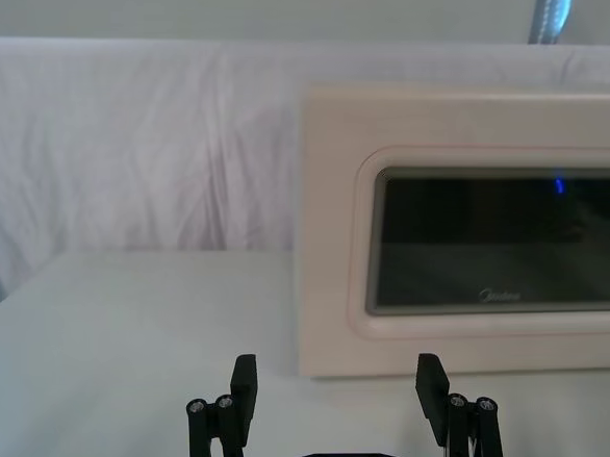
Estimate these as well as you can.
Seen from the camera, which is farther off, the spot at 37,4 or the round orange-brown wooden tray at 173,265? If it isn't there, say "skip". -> skip
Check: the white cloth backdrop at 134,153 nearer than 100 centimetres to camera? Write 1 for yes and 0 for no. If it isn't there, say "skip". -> 1
